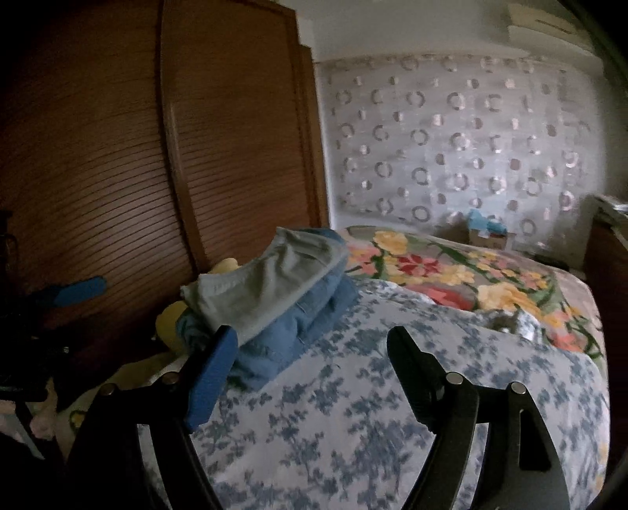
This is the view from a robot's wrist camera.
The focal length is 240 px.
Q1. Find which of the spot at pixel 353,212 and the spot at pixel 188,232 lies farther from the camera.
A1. the spot at pixel 353,212

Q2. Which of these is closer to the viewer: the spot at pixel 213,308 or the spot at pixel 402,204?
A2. the spot at pixel 213,308

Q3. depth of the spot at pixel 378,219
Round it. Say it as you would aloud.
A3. eighty-four inches

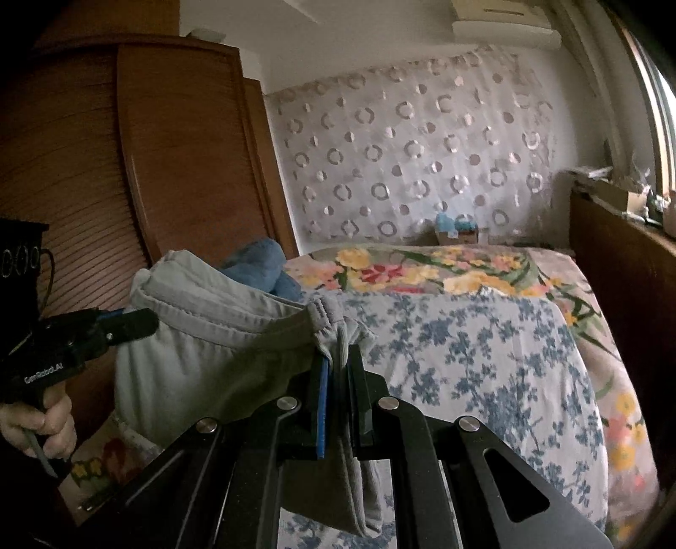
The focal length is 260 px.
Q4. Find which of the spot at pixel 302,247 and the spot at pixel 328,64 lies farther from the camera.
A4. the spot at pixel 302,247

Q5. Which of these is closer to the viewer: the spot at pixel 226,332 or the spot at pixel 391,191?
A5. the spot at pixel 226,332

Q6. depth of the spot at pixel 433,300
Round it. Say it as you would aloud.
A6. eighteen inches

